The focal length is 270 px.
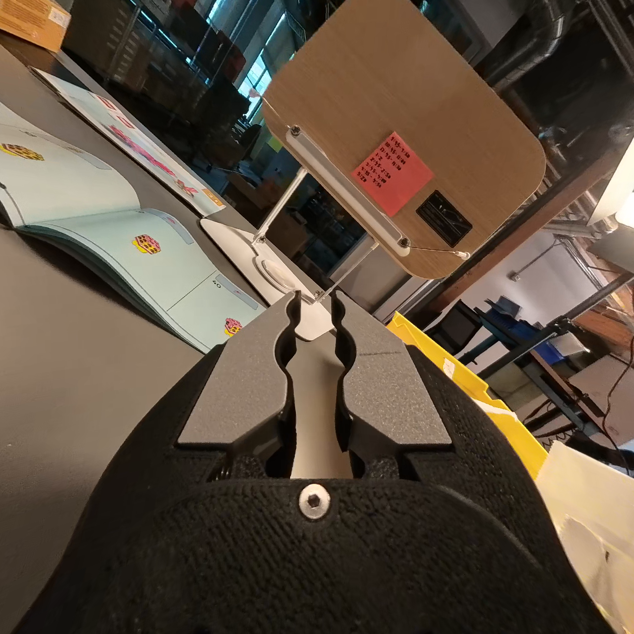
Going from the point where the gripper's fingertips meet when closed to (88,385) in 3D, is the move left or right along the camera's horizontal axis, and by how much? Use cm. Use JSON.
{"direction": "left", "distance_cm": 11.0}

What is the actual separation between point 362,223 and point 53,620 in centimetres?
36.4

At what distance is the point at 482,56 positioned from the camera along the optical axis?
2.124 metres

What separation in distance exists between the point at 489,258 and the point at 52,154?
10.143 ft

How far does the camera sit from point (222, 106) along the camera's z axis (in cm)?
332.2

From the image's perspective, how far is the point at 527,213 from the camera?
248.5cm

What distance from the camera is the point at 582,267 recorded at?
170.09 inches

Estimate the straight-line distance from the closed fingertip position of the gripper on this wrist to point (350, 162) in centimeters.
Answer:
27.0

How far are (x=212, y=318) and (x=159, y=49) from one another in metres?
4.339

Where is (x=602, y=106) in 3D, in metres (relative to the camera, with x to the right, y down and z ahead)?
(2.467, -1.814, 2.296)

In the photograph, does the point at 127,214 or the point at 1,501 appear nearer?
the point at 1,501

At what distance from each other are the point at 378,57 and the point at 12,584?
50.9 cm

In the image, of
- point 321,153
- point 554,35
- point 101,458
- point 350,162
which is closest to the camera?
point 101,458

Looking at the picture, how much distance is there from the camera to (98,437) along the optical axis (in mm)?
117

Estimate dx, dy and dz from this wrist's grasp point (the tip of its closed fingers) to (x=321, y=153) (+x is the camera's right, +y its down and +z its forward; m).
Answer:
(0.006, -0.185, 0.169)

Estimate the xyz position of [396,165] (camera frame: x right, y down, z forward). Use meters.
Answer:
(0.103, -0.196, 0.345)

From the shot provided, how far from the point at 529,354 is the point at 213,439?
230.0 centimetres

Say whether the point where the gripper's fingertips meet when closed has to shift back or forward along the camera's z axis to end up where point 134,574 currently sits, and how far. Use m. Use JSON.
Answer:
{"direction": "back", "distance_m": 0.111}

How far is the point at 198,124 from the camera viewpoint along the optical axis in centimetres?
347.1

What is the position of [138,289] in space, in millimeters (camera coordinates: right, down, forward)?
(-120, -18, 178)

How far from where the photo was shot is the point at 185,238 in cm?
26.6

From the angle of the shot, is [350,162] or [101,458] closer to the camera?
[101,458]

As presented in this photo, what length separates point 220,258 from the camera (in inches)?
12.94

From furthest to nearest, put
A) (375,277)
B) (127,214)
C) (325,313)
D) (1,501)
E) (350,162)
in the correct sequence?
(375,277) → (325,313) → (350,162) → (127,214) → (1,501)

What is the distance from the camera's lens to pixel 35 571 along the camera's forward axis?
0.083 meters

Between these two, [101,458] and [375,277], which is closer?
[101,458]

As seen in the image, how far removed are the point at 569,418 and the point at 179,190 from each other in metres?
2.792
